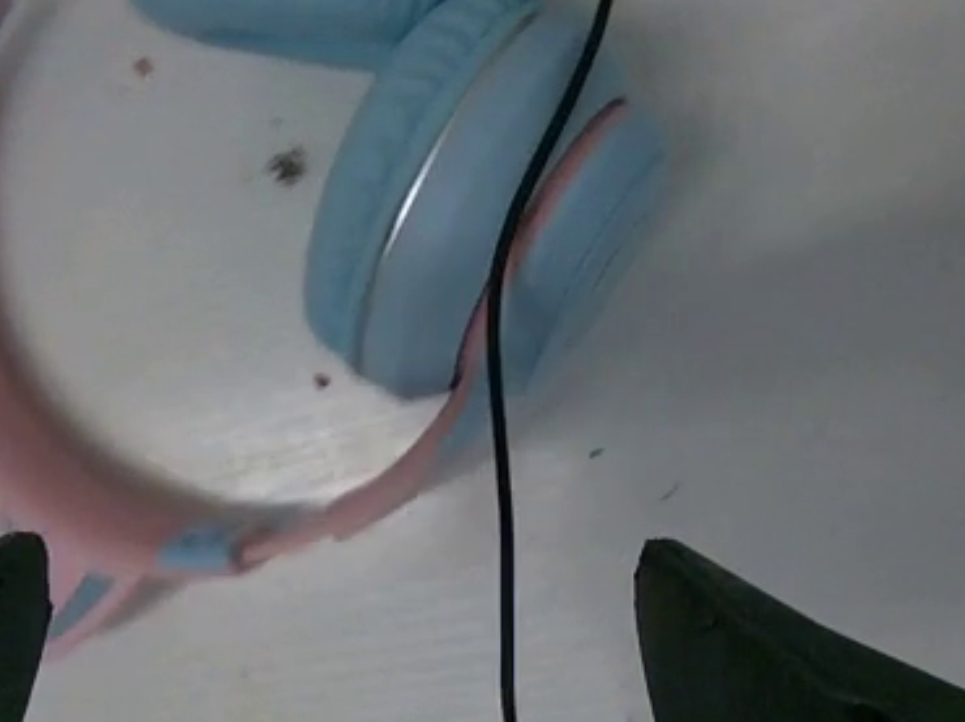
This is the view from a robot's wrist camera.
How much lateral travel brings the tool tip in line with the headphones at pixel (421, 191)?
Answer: 1.3 centimetres right
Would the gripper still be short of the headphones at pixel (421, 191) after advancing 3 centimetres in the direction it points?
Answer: Yes
